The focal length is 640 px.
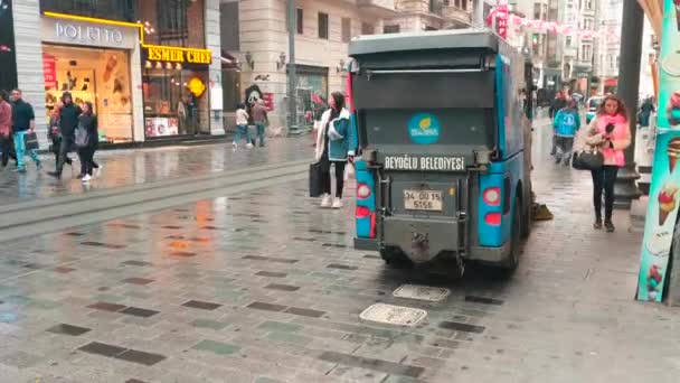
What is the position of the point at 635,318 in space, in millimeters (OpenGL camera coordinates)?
(2283, -980, -4918)

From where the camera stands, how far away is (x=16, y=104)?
14.7 m

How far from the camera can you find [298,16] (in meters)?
29.4

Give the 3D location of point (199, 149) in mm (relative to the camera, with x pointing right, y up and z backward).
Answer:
(-4911, 1468, -22297)

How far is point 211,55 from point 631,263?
836 inches

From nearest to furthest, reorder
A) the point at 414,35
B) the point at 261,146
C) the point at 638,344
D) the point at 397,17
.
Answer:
the point at 638,344 < the point at 414,35 < the point at 261,146 < the point at 397,17

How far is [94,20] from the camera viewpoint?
2025 cm

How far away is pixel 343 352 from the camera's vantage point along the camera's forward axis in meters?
4.29

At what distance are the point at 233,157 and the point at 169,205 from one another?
342 inches

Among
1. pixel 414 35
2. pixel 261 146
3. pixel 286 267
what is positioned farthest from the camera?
pixel 261 146

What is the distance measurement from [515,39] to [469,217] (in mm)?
56184

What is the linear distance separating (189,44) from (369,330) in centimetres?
2184

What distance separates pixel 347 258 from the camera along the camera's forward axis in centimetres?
694

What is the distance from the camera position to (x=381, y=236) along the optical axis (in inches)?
226

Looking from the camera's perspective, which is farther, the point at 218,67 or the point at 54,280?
the point at 218,67

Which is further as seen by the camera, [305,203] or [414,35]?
[305,203]

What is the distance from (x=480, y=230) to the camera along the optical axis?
18.0ft

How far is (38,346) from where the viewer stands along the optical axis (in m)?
4.39

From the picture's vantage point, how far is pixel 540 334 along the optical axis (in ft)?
15.1

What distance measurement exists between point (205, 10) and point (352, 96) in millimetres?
21002

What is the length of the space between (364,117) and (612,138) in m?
3.81

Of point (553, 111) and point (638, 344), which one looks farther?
point (553, 111)
